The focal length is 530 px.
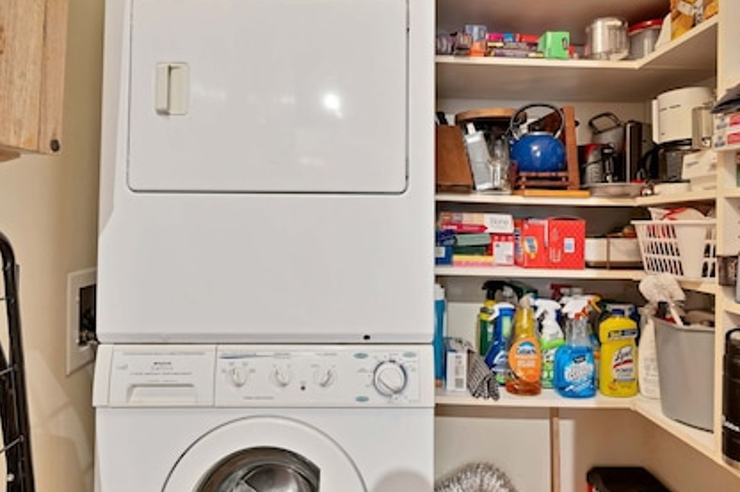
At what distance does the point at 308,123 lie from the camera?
1.27 metres

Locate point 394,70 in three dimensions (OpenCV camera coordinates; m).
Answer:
(0.06, -0.44, 1.28)

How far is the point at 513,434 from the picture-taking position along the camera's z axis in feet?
6.99

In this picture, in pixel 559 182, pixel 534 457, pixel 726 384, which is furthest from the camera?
pixel 534 457

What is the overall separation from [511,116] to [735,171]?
75 cm

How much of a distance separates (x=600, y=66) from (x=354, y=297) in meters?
1.05

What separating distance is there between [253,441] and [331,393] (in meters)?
0.21

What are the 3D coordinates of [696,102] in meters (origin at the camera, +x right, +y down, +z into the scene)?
(0.86, -0.39, 1.43)

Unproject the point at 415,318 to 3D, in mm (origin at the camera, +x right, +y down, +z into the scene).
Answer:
(106, 171, 1318)

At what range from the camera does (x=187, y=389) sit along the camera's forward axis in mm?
1269

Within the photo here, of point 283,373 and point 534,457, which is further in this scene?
point 534,457

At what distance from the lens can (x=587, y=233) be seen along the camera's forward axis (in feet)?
6.77

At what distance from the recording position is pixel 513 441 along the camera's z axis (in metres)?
2.13

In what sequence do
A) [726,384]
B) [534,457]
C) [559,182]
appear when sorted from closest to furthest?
1. [726,384]
2. [559,182]
3. [534,457]

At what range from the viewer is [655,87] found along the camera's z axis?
6.08 feet

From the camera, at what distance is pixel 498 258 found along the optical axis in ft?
5.76

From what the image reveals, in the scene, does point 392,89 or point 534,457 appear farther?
point 534,457

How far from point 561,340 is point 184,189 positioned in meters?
1.25

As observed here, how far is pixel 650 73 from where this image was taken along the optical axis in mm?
1676

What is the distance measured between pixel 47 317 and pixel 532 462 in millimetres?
1761

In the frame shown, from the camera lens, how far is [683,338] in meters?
1.34

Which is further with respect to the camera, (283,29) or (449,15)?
(449,15)

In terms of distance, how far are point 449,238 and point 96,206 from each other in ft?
3.47
